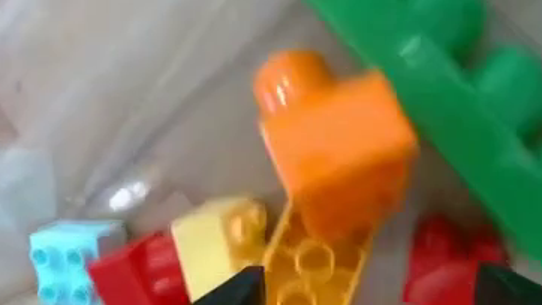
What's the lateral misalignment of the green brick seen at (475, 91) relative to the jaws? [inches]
1.2 inches right

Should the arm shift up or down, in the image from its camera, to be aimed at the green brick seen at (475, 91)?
Up

